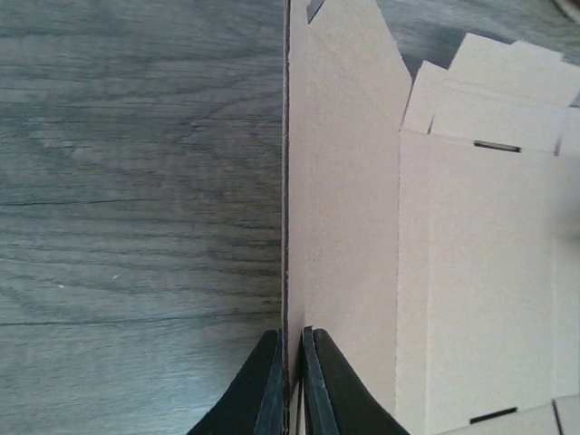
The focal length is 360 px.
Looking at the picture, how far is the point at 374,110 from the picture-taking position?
0.211 metres

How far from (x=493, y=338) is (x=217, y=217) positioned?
0.218 m

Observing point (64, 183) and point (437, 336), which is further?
point (437, 336)

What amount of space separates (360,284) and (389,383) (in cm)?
7.8

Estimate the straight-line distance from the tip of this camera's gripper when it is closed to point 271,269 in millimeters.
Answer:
117

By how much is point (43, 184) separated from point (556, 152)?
355 mm

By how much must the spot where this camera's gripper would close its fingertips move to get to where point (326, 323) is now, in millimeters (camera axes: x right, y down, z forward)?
(15, 15, 77)

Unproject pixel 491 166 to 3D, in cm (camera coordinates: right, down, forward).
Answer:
(14.7, -4.0, 26.2)

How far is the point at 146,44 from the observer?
0.626 ft

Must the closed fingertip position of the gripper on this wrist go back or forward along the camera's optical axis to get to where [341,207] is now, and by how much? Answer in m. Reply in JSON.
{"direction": "forward", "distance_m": 0.085}

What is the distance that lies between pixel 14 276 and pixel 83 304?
0.034m

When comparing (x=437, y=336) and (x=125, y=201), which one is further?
(x=437, y=336)

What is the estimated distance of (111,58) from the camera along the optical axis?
0.608 feet

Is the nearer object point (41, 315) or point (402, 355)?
point (41, 315)

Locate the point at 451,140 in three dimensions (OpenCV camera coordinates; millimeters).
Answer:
(112, -56, 249)

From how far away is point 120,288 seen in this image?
0.187 meters

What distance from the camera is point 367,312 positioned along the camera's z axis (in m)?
0.201

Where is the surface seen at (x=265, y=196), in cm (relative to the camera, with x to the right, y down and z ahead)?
(-1.6, -1.4, 21.1)

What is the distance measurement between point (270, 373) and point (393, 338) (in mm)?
178

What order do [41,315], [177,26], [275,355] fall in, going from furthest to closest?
[177,26], [41,315], [275,355]

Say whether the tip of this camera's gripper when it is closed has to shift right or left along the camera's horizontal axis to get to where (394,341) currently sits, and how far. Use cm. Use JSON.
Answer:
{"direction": "right", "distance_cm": 6.4}

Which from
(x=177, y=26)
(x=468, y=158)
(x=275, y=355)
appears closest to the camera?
(x=275, y=355)

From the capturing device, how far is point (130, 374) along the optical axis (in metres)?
0.188

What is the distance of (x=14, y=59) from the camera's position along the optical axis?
172mm

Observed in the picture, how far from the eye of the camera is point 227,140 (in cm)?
20.4

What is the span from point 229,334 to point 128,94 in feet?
0.470

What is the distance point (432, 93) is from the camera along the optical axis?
24.1 centimetres
